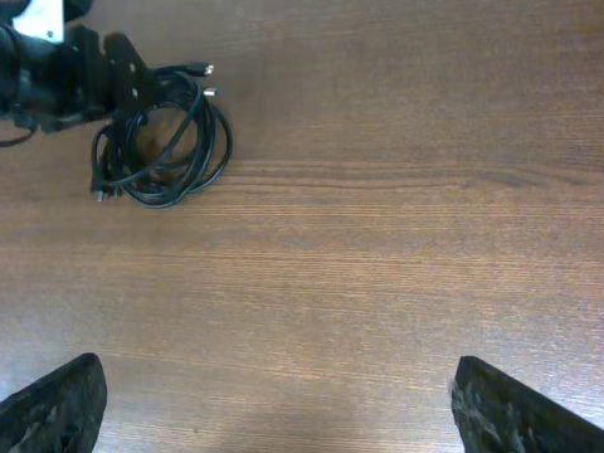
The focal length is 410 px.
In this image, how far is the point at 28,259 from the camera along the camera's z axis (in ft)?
1.458

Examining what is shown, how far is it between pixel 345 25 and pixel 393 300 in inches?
11.80

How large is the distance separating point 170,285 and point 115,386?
0.372ft

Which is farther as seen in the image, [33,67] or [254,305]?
[254,305]

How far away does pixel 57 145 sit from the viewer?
47.5 centimetres

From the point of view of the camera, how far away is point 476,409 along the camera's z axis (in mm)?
86

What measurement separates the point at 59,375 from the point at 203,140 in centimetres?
37.6

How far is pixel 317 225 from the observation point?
15.82 inches

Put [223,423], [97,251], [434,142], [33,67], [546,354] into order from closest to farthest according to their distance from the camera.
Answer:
1. [33,67]
2. [546,354]
3. [223,423]
4. [434,142]
5. [97,251]

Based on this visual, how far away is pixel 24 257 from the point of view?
0.446 meters

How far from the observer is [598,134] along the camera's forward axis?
15.05 inches

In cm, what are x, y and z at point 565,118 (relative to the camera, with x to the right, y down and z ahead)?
(24.5, -10.0, 39.0)

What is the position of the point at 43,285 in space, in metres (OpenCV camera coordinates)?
(-0.286, 0.065, 0.434)

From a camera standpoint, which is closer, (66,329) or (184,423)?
(184,423)

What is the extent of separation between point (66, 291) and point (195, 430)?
0.672 ft

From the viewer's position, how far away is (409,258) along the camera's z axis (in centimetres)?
38.1

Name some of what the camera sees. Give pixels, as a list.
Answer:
- cables [164,144]

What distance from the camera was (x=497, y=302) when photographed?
362 mm
